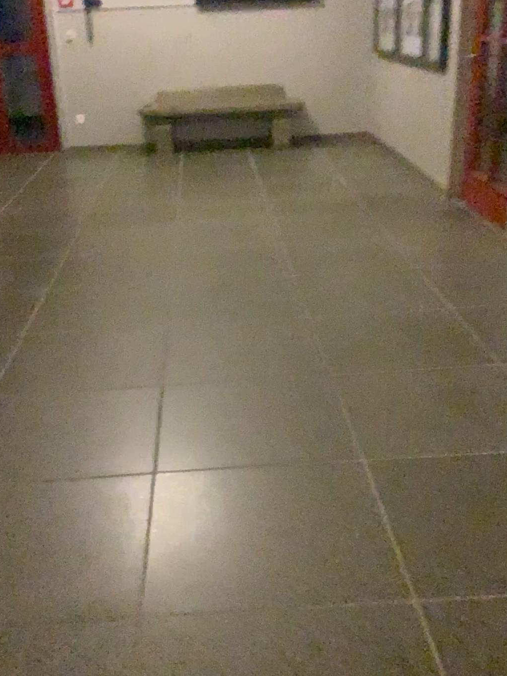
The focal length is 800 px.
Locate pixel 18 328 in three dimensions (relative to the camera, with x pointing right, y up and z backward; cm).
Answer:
(-113, 4, -383)

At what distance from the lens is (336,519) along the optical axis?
2304mm

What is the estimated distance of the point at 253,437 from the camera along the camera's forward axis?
9.06 feet

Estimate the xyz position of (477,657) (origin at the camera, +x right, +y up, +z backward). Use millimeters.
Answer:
(510, -726, -1797)

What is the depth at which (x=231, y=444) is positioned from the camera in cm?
272

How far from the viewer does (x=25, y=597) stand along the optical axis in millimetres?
2030

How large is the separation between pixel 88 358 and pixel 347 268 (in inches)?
66.6

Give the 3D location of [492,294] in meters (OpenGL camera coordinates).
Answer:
(1.20, 0.21, -4.03)

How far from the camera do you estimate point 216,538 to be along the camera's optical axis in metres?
2.24

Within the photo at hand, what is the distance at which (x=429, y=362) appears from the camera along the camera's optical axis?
3.29 m

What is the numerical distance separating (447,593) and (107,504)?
103 cm

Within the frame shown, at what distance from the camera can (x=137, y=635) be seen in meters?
1.90

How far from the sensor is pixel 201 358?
3.42 metres

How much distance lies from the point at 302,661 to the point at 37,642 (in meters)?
0.63

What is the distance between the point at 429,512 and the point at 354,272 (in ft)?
7.52

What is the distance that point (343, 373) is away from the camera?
127 inches
